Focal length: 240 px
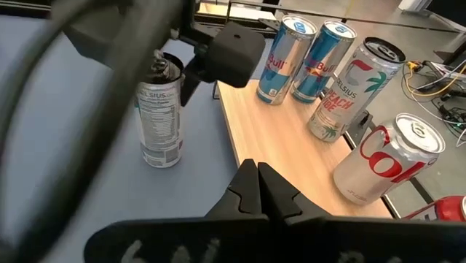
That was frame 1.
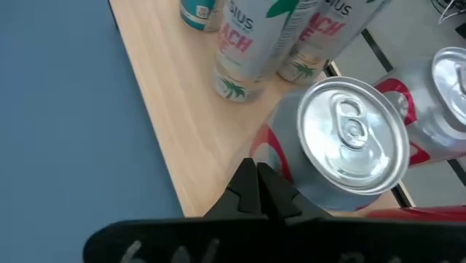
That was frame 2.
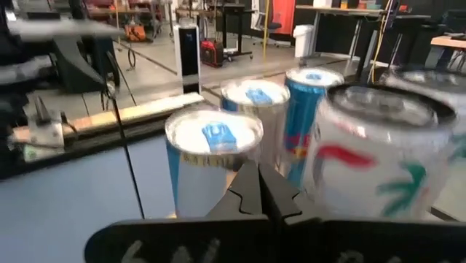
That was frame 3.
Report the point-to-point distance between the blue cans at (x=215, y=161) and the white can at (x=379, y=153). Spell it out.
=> seven centimetres
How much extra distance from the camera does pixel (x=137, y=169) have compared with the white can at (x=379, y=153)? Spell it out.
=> twenty-eight centimetres
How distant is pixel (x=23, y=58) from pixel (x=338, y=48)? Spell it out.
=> five hundred two centimetres
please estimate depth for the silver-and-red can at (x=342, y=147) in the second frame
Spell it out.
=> ten centimetres
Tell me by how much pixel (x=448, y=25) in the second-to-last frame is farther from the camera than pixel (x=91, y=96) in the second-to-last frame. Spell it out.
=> one hundred sixty-nine centimetres
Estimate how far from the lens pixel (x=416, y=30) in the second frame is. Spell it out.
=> one hundred eighty-three centimetres
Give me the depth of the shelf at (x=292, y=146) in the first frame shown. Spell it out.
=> thirty-seven centimetres
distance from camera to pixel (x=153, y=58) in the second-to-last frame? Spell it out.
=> twenty-three centimetres
